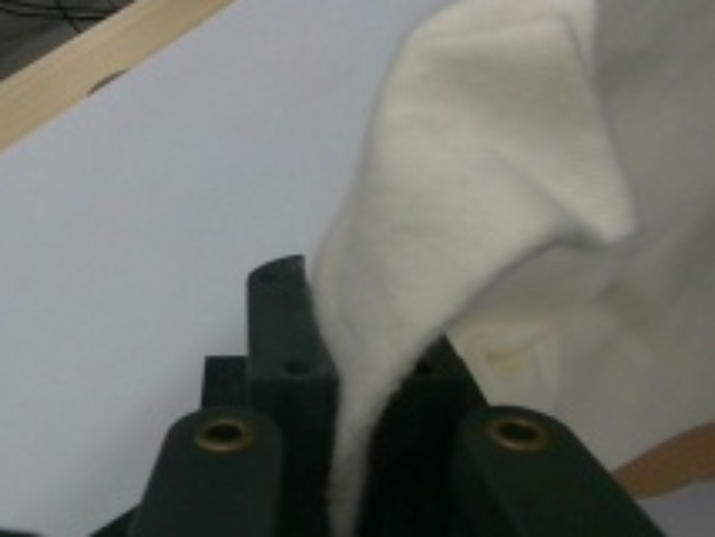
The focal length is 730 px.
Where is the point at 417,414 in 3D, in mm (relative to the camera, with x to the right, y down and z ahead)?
(6, 16, 83)

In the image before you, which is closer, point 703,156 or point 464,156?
point 464,156

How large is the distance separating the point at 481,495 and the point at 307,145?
27.5 centimetres

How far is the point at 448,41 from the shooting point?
86 mm

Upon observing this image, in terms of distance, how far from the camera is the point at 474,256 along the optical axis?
0.277ft

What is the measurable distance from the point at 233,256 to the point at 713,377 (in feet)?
0.55

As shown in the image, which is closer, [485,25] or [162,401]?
[485,25]

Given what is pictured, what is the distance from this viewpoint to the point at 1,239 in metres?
0.30

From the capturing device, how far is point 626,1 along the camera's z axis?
0.10m

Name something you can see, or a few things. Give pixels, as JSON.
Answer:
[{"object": "cloth", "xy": [632, 186]}]

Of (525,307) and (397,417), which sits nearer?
(397,417)

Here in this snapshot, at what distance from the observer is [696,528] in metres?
0.21

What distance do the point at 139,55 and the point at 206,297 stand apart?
229 millimetres

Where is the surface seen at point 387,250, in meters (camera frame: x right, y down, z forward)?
(0.003, -0.002, 0.089)

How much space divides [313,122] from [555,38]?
0.867 ft

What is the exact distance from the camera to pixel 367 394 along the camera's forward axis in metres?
0.08

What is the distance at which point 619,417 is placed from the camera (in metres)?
0.18

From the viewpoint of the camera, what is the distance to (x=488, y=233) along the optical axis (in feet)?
0.28
